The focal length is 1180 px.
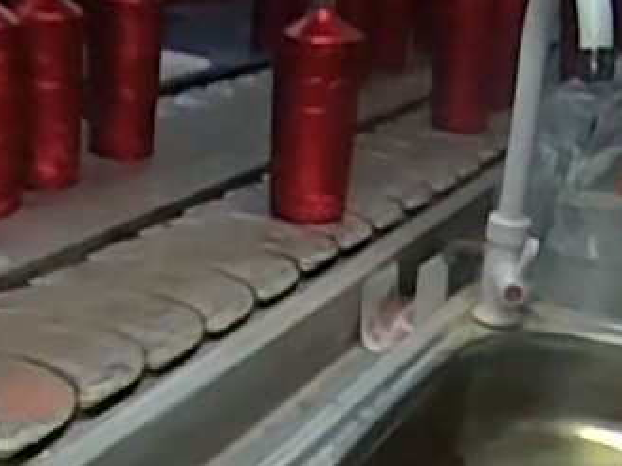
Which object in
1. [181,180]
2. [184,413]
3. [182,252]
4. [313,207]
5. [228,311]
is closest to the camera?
[184,413]

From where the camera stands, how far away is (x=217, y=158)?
1.582 meters

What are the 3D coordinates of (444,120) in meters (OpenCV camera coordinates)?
(0.189, -0.160, 1.682)

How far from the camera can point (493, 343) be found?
0.997m

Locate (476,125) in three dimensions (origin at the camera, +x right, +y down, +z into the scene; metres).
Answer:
(0.235, -0.152, 1.684)

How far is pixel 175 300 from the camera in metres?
0.939

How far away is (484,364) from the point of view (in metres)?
1.000

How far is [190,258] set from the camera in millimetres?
1048

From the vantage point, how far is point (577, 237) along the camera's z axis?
106.4 centimetres

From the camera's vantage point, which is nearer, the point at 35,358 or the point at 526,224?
the point at 35,358

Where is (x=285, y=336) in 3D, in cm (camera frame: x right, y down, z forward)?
(-2.0, 7.9, 90.1)

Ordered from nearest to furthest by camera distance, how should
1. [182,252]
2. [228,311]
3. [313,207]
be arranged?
[228,311]
[182,252]
[313,207]

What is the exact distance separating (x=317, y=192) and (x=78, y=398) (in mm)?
462

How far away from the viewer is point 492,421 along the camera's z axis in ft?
3.365

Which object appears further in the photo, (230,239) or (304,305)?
(230,239)

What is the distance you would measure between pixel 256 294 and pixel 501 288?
0.201m

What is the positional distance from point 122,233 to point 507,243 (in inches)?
14.07

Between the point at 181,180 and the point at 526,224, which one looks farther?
the point at 181,180

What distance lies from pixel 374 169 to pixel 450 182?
87 mm

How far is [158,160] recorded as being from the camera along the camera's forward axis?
144.1 centimetres

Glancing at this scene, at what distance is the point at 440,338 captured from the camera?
983 millimetres

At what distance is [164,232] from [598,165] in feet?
1.489

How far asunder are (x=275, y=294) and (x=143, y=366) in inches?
6.82
